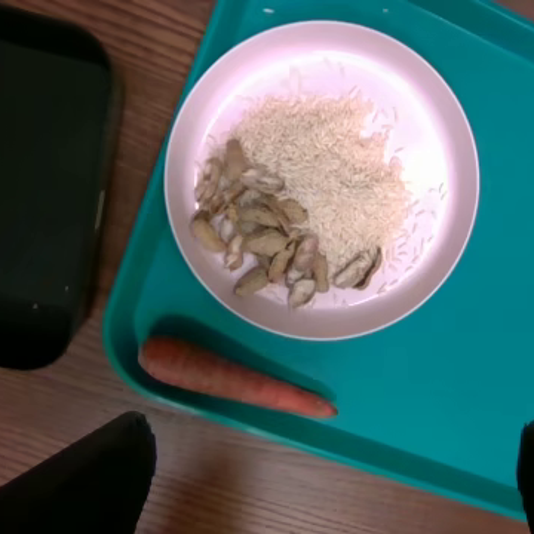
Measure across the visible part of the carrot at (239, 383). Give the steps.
Actual size ≈ 12.7 cm
Edge pixels: (141, 350), (334, 415)
Size in pixels = sqrt((334 - 141)^2 + (415 - 350)^2) = 204 px
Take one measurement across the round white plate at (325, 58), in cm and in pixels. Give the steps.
Actual size ≈ 18.6 cm
Edge pixels: (165, 180), (478, 180)
Size in pixels = 478 - 165 = 313 px
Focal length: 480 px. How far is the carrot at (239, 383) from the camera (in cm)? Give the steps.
Depth = focal length * actual size / size in pixels = 480 * 12.7 / 204 = 29.9 cm
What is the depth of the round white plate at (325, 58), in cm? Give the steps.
Depth = focal length * actual size / size in pixels = 480 * 18.6 / 313 = 28.5 cm
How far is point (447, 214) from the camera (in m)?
0.31
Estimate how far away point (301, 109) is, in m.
0.29
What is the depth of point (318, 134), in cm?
29.0
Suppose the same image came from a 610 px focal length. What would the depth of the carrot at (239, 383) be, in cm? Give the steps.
Depth = focal length * actual size / size in pixels = 610 * 12.7 / 204 = 38.0 cm
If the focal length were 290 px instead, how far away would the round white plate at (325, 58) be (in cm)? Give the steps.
Depth = focal length * actual size / size in pixels = 290 * 18.6 / 313 = 17.2 cm
